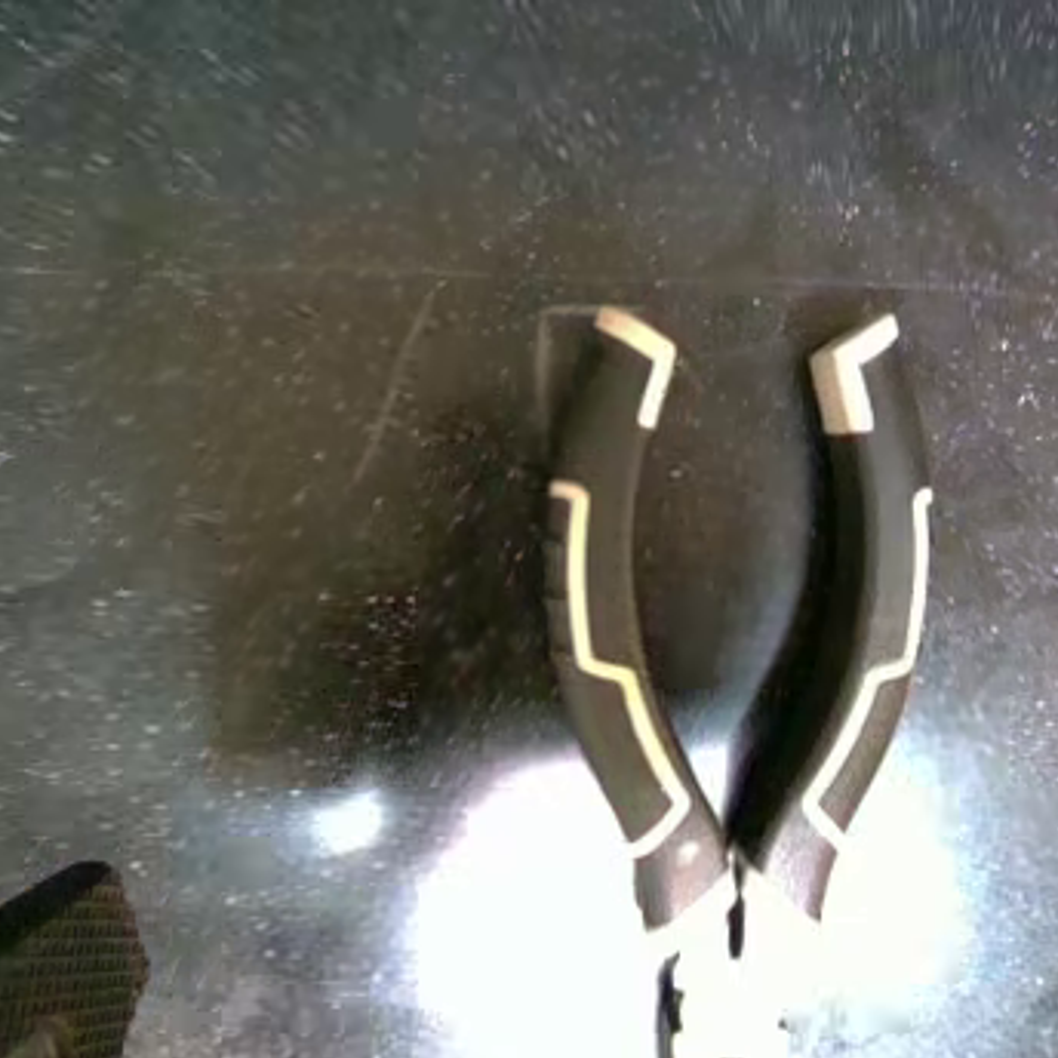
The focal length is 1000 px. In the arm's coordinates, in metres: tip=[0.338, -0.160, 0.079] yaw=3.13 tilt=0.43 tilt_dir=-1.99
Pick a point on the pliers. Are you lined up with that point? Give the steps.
Pliers: at (601, 644)
Spot straight below the gripper: (550, 747)
Gap right in the picture ~ 0.006 m
Gap up in the picture ~ 0.019 m
Picture right, in the arm's axes = (cos(yaw), sin(yaw)) = (cos(3.13), sin(3.13)) = (-1.000, 0.012)
Picture up, in the arm's axes = (-sin(yaw), cos(yaw)) = (-0.012, -1.000)
Move = gap right * picture right + gap up * picture up = 0.006 * (-1.000, 0.012) + 0.019 * (-0.012, -1.000) = (-0.006, -0.019) m
Goal = tip + move = (0.338, -0.160) + (-0.006, -0.019) = (0.332, -0.179) m
Distance to move = sqrt((-0.006)**2 + (-0.019)**2) = 0.01992 m
Lined up (within 0.02 m)? 0.01992 < 0.02, so yes
